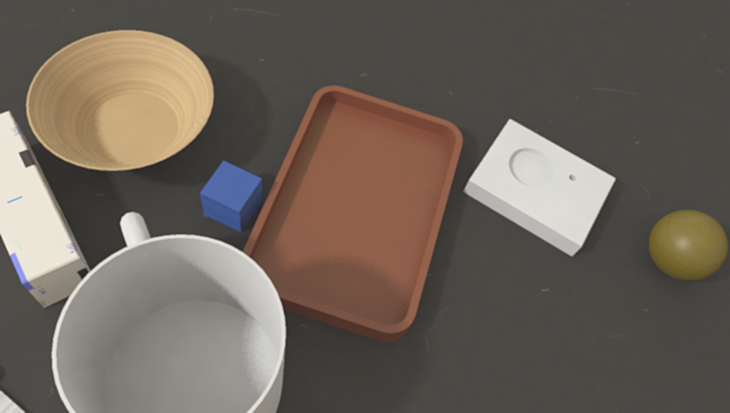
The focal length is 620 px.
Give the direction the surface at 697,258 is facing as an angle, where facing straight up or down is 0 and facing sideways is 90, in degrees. 51
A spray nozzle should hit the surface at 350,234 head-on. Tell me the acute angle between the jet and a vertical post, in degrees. 0
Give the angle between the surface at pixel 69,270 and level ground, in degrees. 90
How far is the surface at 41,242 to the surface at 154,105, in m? 0.12
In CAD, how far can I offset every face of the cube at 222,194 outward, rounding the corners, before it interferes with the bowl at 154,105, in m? 0.02
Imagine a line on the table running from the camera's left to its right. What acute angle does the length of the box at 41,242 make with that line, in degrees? 57
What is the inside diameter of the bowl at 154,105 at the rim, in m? 0.09
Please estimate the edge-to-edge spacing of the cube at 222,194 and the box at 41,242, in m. 0.06
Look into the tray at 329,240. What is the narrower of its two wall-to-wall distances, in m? 0.09
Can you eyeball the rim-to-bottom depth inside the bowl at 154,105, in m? 0.03
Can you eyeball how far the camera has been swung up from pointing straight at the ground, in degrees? 30
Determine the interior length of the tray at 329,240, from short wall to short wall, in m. 0.13
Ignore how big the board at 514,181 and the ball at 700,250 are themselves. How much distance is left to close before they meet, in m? 0.03
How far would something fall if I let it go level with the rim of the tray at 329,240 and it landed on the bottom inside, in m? 0.01
